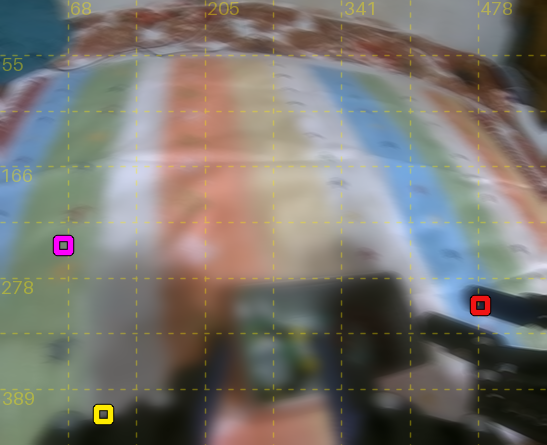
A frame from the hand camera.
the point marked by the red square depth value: 17 centimeters.
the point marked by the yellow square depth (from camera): 19 centimeters.
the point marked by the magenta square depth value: 28 centimeters.
